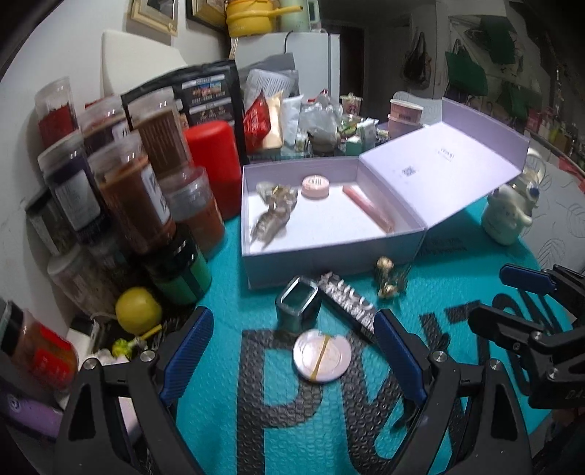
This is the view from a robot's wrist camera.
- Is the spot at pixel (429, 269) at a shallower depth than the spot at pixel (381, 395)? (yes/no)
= no
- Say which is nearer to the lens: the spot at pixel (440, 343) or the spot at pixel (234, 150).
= spot at pixel (440, 343)
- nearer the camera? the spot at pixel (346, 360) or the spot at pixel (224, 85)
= spot at pixel (346, 360)
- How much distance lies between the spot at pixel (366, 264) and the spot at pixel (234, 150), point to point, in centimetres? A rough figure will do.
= 26
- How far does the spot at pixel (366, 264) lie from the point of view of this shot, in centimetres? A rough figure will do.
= 27
